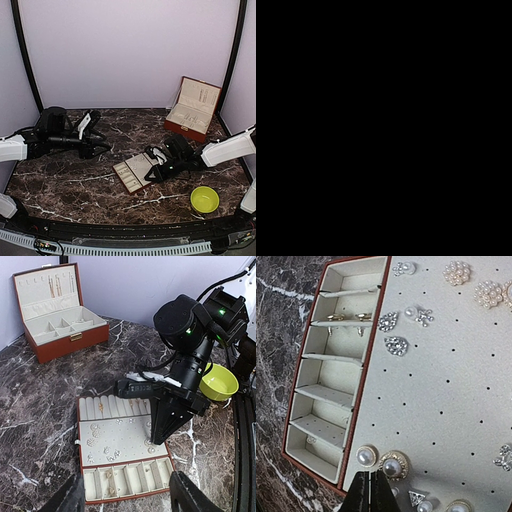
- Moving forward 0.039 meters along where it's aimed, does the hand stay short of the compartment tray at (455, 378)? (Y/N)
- N.
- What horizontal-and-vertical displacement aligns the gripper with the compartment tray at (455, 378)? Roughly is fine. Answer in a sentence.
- The end effector points straight at the compartment tray at (455, 378) after shifting 0.04 meters to the right and 0.05 meters up.
